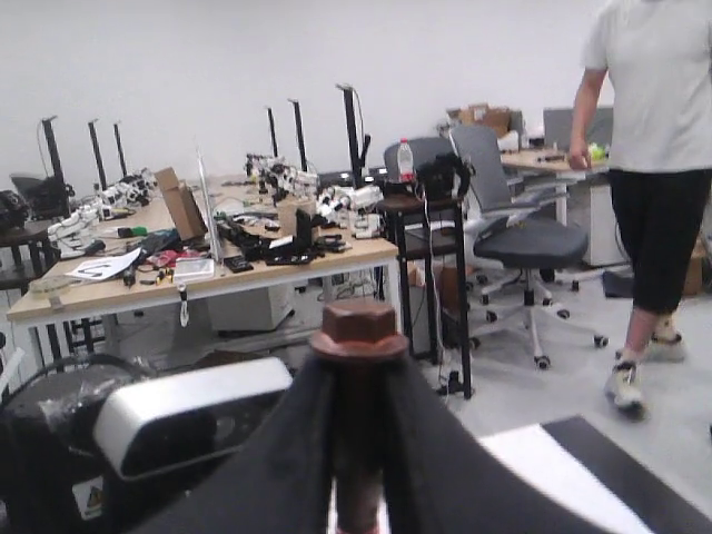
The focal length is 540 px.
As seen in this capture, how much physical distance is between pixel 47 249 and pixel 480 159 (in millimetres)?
1932

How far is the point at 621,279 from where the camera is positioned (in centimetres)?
329.9

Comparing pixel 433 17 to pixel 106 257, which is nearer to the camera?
pixel 106 257

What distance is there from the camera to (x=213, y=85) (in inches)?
169.31

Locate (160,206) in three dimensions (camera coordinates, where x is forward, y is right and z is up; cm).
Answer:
(323.7, -115.9, 21.1)

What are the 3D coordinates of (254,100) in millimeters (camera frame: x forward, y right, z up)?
(4395, -825, 1136)

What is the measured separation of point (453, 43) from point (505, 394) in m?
3.21

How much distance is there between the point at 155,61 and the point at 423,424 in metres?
4.57

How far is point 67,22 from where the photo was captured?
3937mm

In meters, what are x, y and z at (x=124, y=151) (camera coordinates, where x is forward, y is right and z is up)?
(4.279, -1.814, 0.702)

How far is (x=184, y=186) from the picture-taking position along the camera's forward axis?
215.0 cm

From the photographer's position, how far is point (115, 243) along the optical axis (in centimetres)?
234.1

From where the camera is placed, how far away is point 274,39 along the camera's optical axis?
14.160 ft

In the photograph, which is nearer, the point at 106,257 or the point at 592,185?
the point at 106,257

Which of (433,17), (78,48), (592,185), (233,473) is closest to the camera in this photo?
(233,473)

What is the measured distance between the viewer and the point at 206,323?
130.67 inches

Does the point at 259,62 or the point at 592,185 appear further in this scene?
the point at 259,62

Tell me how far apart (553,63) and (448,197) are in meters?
3.17

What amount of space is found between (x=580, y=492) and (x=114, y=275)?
1.58 metres

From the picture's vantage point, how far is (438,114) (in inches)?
183.27

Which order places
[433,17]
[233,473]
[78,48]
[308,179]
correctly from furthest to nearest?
[433,17] → [78,48] → [308,179] → [233,473]

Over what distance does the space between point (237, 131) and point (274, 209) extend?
1.99 meters

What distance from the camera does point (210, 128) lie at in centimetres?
437.2
